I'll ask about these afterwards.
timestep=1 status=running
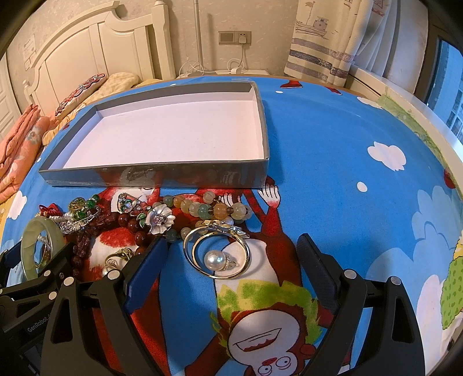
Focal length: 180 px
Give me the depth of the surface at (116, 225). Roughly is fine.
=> 120 mm
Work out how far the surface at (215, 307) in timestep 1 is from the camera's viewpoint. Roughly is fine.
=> 92 mm
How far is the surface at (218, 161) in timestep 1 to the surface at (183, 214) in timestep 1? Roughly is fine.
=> 45 mm
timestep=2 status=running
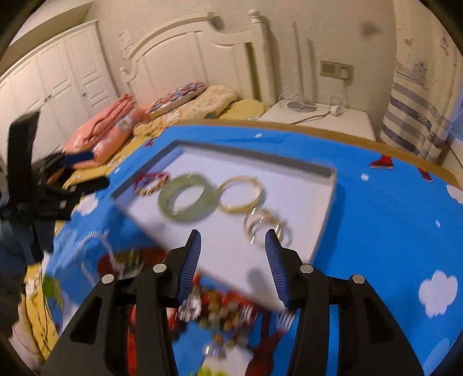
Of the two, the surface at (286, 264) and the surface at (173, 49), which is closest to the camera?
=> The surface at (286, 264)
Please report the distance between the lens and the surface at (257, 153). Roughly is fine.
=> 247 mm
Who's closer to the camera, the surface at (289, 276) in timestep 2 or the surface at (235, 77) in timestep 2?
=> The surface at (289, 276) in timestep 2
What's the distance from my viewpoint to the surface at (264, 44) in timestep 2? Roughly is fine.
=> 668 mm
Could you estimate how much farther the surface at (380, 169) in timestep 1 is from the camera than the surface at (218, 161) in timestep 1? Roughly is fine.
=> 41 mm
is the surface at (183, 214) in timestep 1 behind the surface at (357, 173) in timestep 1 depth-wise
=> No
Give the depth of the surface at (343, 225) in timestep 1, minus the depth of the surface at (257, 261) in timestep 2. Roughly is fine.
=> -44 mm
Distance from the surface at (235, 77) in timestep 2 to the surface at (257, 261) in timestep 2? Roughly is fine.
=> 1059 mm
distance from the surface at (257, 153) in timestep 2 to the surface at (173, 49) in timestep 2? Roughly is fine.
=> 1248 mm
